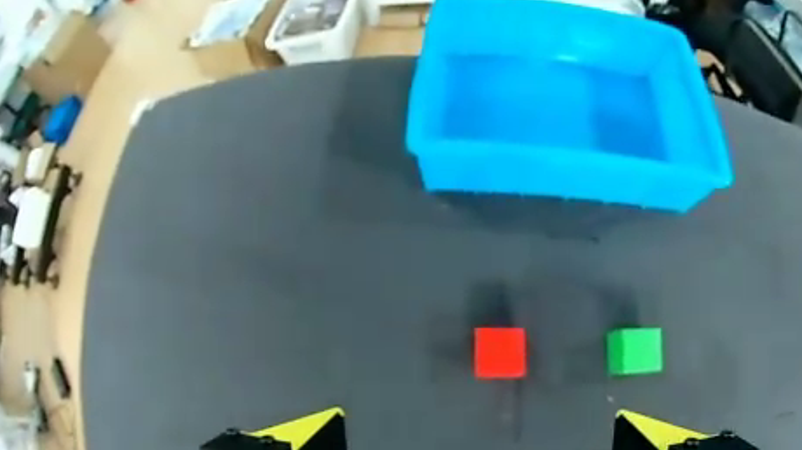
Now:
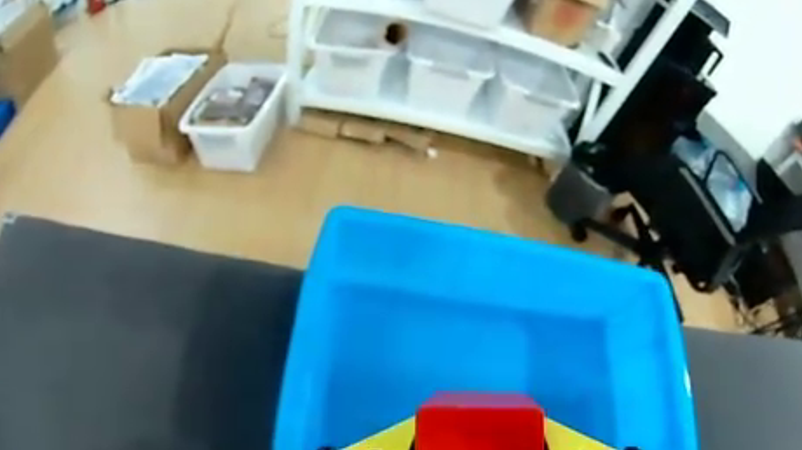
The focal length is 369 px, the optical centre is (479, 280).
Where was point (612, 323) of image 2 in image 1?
[653, 75]
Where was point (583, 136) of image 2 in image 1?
[654, 0]
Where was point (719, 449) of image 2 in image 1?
[773, 206]
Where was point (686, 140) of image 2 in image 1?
[757, 4]
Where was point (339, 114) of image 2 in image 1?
[417, 6]
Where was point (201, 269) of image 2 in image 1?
[345, 69]
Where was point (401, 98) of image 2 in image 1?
out of view
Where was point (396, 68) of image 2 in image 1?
out of view
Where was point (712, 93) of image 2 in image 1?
out of view
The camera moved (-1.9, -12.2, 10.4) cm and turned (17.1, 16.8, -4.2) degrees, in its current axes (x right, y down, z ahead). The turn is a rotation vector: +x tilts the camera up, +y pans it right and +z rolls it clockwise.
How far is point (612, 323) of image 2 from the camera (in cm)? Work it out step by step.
Match in image 1: (653, 75)
Lens distortion: too large to triangulate
Estimated depth ≈ 27.8 cm
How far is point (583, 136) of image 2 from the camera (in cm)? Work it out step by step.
Match in image 1: (654, 0)
Lens distortion: too large to triangulate
Estimated depth ≈ 129.4 cm
